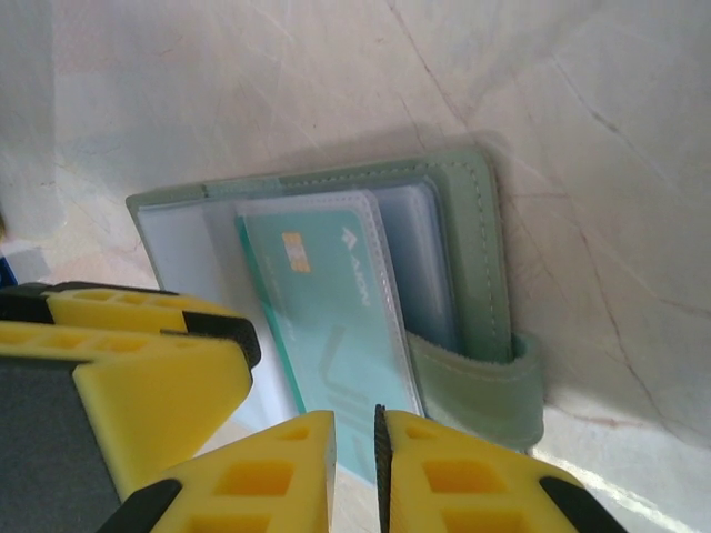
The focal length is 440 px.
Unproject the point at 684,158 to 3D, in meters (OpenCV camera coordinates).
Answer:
(0.052, -0.017, 0.067)

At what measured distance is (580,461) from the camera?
9.9 centimetres

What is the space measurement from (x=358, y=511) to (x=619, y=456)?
0.368 ft

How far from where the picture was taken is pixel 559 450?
102 mm

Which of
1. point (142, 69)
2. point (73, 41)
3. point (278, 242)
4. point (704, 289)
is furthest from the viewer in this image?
point (73, 41)

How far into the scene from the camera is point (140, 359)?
0.309ft

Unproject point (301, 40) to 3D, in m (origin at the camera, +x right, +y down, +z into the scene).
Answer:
(-0.012, -0.054, 0.104)

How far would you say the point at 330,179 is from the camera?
112mm

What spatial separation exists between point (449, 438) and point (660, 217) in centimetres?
5.1

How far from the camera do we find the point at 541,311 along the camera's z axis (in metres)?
0.091

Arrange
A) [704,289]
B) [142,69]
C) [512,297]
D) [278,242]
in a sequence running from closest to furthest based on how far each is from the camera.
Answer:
1. [704,289]
2. [512,297]
3. [278,242]
4. [142,69]

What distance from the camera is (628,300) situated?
0.262ft

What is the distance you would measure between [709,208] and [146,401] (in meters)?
0.110

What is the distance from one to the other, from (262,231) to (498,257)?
2.46 inches

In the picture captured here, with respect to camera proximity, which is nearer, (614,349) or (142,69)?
(614,349)

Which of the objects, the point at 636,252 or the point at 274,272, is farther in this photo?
the point at 274,272

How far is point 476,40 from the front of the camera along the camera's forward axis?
0.079m

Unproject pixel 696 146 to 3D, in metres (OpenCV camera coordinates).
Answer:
(0.052, -0.018, 0.065)

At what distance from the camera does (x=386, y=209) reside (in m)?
0.094

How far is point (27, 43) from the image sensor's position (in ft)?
0.666

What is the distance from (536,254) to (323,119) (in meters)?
0.060

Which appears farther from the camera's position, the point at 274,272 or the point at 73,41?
the point at 73,41

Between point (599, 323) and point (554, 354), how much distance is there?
0.013 metres
